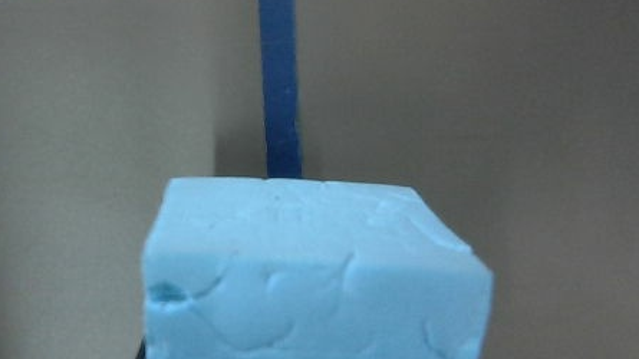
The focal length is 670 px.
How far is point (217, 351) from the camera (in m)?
0.110
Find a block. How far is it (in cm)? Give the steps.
Location: (316, 310)
Edge pixels: (145, 320), (487, 320)
Apparent size = 487 - 145 = 342 px
True size ≈ 5.7 cm
Depth = focal length · true size / apparent size = 670 · 5.7 / 342 = 11.2 cm
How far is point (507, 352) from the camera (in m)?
0.193
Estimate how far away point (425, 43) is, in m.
0.185
